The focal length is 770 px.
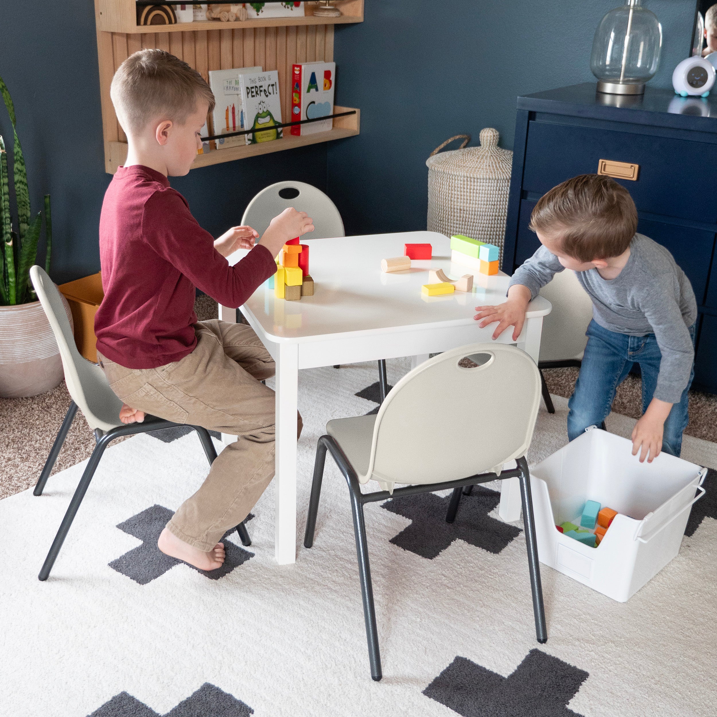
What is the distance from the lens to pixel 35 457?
7.39 ft

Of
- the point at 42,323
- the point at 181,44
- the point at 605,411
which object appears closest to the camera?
the point at 605,411

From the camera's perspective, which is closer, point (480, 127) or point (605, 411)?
point (605, 411)

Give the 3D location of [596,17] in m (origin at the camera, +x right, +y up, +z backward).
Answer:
(0.93, 1.33, -2.99)

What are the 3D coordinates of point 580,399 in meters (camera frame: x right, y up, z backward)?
(0.59, -0.11, -2.05)

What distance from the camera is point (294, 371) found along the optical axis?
5.23 ft

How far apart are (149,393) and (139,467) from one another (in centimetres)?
64

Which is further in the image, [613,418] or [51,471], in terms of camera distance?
[613,418]

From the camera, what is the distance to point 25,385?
8.45 ft

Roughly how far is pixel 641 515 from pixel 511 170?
1451mm

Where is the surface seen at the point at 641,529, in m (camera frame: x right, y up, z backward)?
(0.60, -0.36, -1.62)

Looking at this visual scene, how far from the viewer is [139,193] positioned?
1.49 metres

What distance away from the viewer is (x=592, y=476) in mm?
2002

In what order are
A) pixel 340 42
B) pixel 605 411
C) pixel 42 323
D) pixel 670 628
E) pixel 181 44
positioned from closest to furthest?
pixel 670 628 → pixel 605 411 → pixel 42 323 → pixel 181 44 → pixel 340 42

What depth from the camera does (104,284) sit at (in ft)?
5.35

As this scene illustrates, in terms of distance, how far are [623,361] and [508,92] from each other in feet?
5.77

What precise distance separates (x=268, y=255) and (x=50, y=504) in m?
0.95

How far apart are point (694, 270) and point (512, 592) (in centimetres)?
139

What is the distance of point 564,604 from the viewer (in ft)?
5.67

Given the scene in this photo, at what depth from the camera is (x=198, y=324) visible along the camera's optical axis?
1.81 meters

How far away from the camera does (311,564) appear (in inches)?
72.0

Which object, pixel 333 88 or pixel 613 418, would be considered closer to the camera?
pixel 613 418

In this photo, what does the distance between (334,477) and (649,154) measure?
147 centimetres
